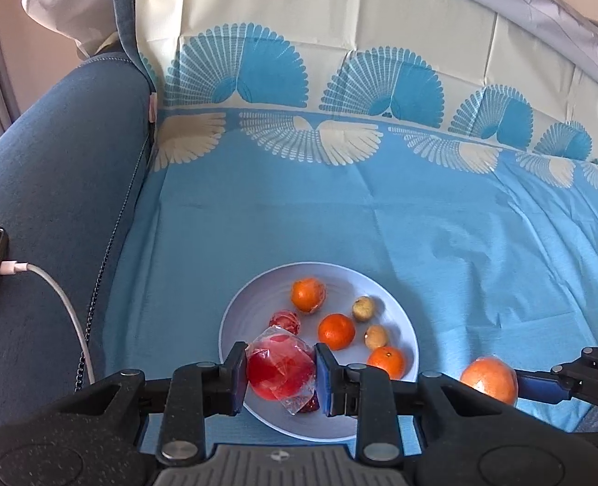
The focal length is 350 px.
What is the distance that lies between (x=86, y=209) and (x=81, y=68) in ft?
1.201

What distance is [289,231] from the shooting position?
458mm

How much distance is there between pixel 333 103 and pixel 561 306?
55.0 cm

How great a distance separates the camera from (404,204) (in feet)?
1.728

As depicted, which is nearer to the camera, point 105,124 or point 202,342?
point 202,342

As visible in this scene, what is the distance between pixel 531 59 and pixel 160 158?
861 mm

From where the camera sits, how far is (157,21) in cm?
48.3

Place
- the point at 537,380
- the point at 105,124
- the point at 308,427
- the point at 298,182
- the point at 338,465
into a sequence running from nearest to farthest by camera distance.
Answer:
the point at 338,465
the point at 537,380
the point at 308,427
the point at 105,124
the point at 298,182

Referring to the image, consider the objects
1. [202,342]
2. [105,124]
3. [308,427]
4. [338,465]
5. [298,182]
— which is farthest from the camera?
[298,182]

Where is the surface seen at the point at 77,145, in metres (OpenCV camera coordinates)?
(-0.253, -0.117, 0.325)

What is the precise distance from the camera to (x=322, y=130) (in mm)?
637

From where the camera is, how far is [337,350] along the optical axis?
0.340 meters

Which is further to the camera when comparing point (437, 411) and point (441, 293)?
point (441, 293)

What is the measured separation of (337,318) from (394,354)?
0.226 feet

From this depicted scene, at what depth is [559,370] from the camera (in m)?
0.155

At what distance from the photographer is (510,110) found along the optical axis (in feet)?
2.234

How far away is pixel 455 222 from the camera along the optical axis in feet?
1.678

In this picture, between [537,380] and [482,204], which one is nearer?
[537,380]

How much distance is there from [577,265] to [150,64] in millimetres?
859

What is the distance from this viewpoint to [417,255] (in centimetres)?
45.7

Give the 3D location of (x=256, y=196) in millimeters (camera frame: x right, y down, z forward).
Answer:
(-62, -69, 499)

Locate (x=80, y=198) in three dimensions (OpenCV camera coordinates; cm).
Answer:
(-22.4, -5.0, 30.1)

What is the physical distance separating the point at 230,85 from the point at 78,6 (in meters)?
0.353
